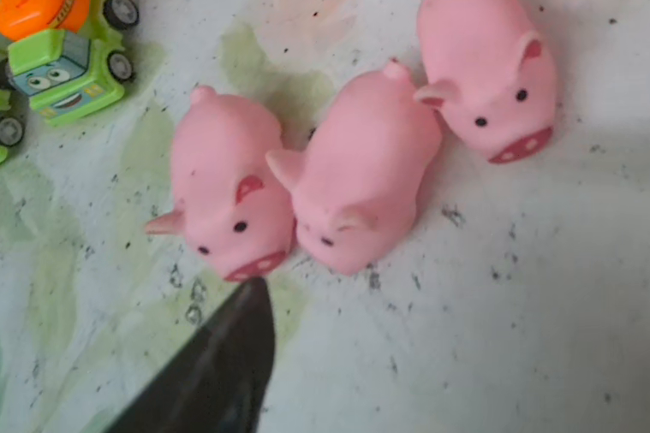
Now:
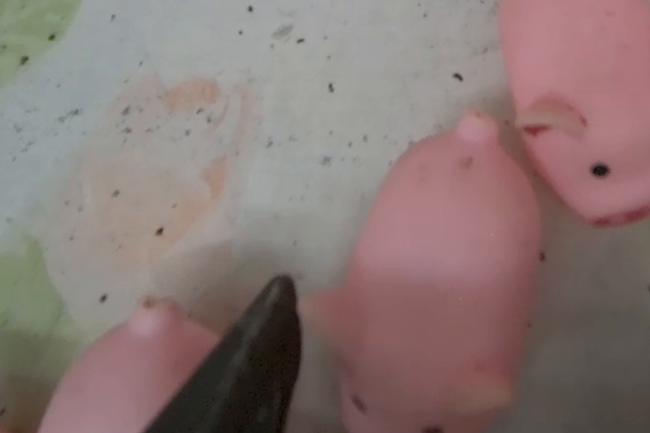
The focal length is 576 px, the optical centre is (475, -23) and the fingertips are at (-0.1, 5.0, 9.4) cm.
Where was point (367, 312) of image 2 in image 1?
[426, 40]
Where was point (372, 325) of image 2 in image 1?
[429, 46]
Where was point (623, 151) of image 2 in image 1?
out of view
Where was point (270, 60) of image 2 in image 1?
out of view
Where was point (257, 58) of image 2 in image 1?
out of view
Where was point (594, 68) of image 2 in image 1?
out of view
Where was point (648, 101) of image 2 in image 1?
out of view
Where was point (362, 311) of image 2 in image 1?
[424, 40]
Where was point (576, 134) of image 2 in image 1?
out of view
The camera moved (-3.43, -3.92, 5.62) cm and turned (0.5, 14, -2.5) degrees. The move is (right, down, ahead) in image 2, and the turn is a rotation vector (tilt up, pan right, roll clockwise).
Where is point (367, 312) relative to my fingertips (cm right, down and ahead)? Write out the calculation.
Same point in image 1: (426, 40)
Lens distortion: small
With the camera's turn undone = (426, 40) rotated by (-0.5, -14, 2.5) degrees = (275, 43)
Disparity in y = 43 - 312 = -269 px
Pixels from centre = 43 - (-23) = 66 px
Depth = (focal length * move down - pixels from centre * move ahead) / disparity = (576 * (-3.92) - 66 * 5.62) / (-269) = (-2257.92 - 370.92) / (-269) = -2628.84 / (-269) = 9.8 cm
Right of the camera: about -1.8 cm
Down from the camera: about 5.3 cm
Offset = (right, down, depth) - fingertips = (-1.8, 5.3, 9.8) - (-0.1, 5.0, 9.4) = (-1.7, 0.3, 0.4) cm
Between the fingers? yes
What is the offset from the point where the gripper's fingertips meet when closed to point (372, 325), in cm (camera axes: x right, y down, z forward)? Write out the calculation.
Same point in image 1: (429, 46)
Lens distortion: small
With the camera's turn undone = (429, 46) rotated by (-0.5, -14, 2.5) degrees = (278, 49)
Disparity in y = 49 - 325 = -276 px
Pixels from centre = 49 - (-23) = 72 px
Depth = (focal length * move down - pixels from centre * move ahead) / disparity = (576 * (-3.92) - 72 * 5.62) / (-276) = (-2257.92 - 404.64) / (-276) = -2662.56 / (-276) = 9.6 cm
Right of the camera: about -1.7 cm
Down from the camera: about 5.4 cm
Offset = (right, down, depth) - fingertips = (-1.7, 5.4, 9.6) - (-0.1, 5.0, 9.4) = (-1.6, 0.4, 0.2) cm
Between the fingers? yes
